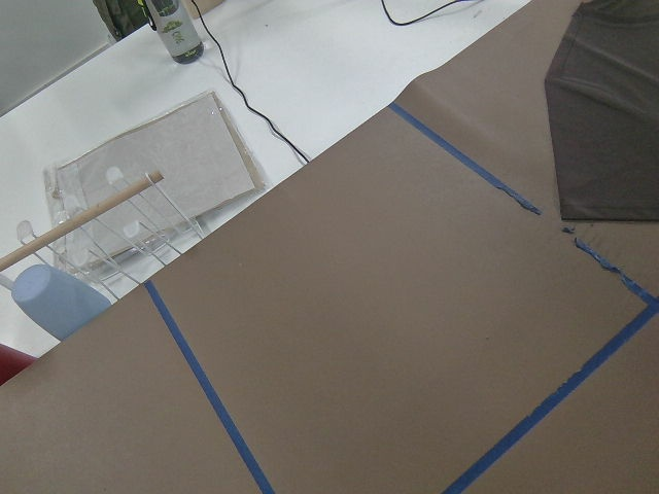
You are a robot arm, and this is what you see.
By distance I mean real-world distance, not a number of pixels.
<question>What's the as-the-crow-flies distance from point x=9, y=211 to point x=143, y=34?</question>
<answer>Approximately 0.483 m</answer>
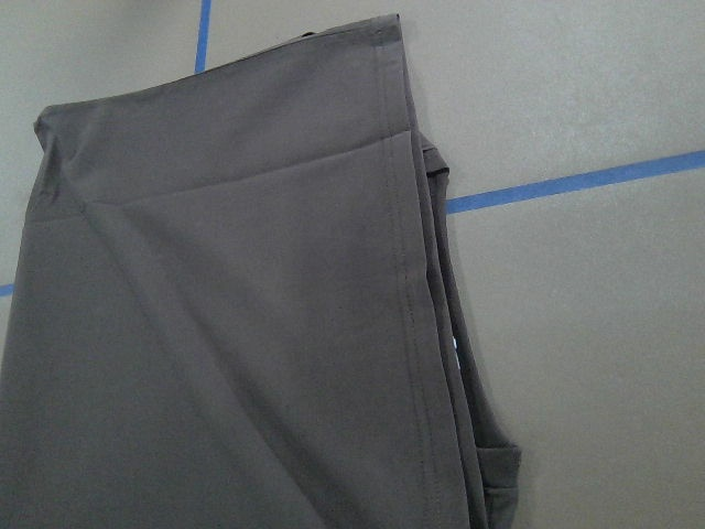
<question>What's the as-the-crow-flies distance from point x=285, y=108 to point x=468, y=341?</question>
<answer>Approximately 0.226 m</answer>
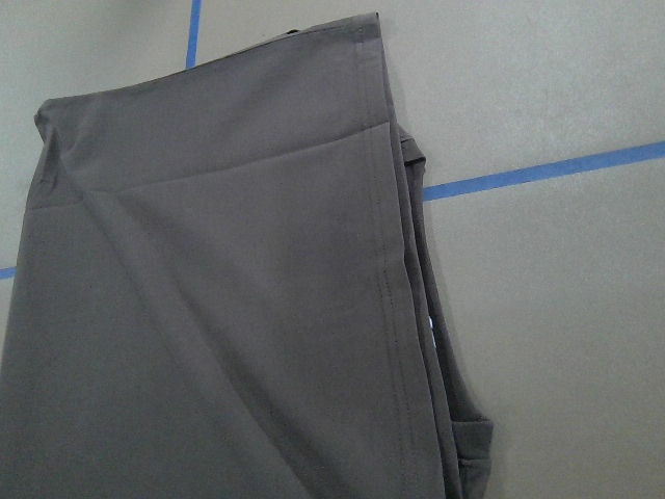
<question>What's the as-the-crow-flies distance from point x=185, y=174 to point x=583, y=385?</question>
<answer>Approximately 0.315 m</answer>
